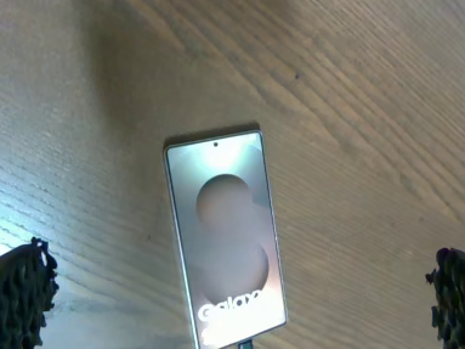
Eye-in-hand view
Is my end effector aligned on the phone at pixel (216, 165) inside 5 centimetres?
no
Report the distance the phone lies ahead of the fingertips along the gripper's heading.
18.4 centimetres
